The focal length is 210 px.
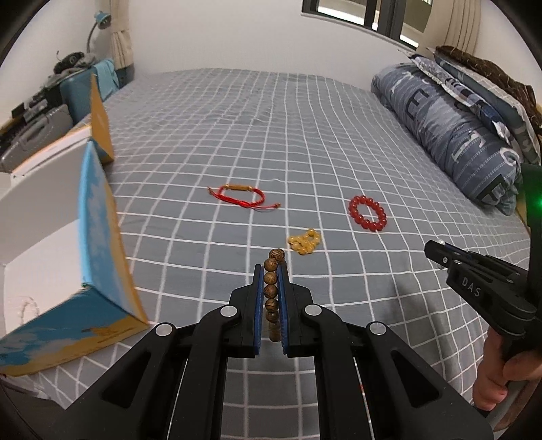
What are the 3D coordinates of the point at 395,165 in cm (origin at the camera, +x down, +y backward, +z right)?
(-15.7, -48.2, 34.4)

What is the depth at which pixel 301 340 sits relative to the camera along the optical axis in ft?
0.212

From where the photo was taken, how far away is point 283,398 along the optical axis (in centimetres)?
14.1

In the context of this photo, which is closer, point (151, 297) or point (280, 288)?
point (280, 288)

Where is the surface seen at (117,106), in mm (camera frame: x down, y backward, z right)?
(-512, -623, -672)

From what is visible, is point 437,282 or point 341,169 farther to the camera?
point 341,169

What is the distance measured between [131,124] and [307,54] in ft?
2.958

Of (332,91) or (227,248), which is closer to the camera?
(227,248)

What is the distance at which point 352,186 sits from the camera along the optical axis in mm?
376

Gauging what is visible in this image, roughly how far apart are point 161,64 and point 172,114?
26.48 inches

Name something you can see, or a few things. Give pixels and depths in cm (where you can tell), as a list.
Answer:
- yellow bead bracelet (304, 240)
- red cord bracelet (237, 195)
- brown wooden bead bracelet (271, 287)
- grey checked bedsheet (304, 135): 52.2 cm
- red bead bracelet (368, 213)

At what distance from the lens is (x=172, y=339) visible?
2.25 inches

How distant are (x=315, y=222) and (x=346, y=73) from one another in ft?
3.462

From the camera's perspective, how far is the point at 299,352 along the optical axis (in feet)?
0.210

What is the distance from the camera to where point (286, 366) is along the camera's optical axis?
0.166 meters

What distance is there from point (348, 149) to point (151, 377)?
1.876 feet

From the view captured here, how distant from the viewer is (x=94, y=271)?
4.14 inches

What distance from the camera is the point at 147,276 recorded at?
0.212m
